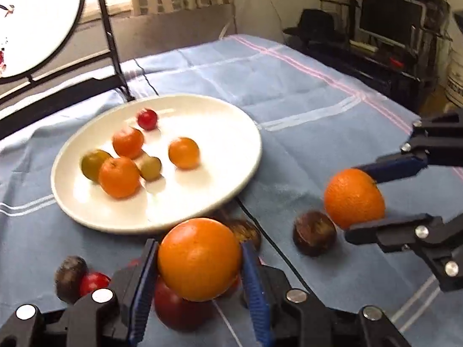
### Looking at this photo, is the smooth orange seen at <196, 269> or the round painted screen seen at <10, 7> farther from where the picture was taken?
the round painted screen

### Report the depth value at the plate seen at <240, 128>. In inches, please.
approx. 12.7in

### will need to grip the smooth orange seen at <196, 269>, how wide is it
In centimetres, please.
approx. 3.6cm

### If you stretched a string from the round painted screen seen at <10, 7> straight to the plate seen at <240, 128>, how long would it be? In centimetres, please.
approx. 44.8cm

